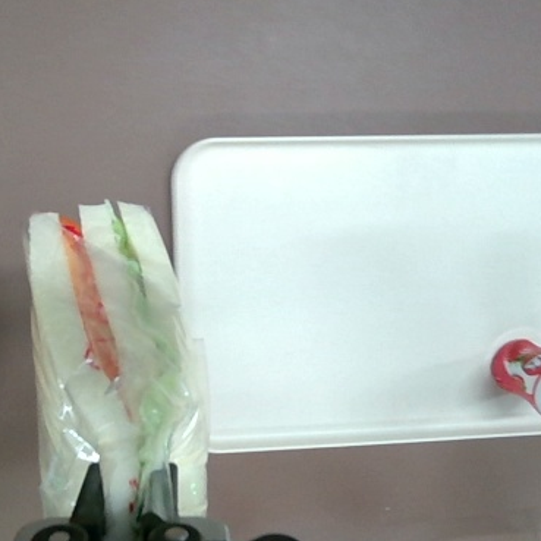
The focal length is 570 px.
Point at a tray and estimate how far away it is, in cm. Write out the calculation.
Position in the image: (359, 273)
Edges: (400, 136), (404, 442)
Apparent size = sqrt((404 - 400)^2 + (442 - 136)^2) = 306 px
Actual size: about 27.1 cm
Depth = focal length * actual size / apparent size = 570 * 27.1 / 306 = 50.5 cm
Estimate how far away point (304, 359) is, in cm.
49.3
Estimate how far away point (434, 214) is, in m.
0.473
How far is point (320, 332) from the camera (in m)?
0.488
